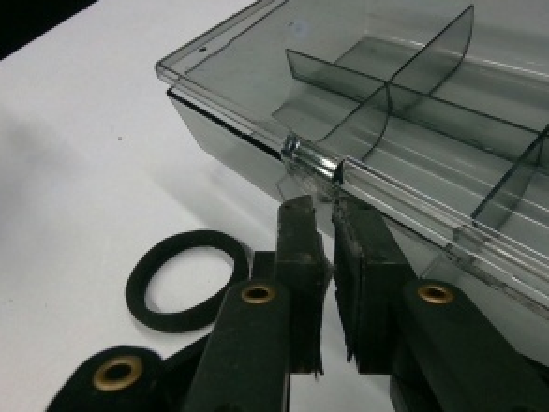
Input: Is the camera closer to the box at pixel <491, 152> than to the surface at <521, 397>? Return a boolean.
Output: False
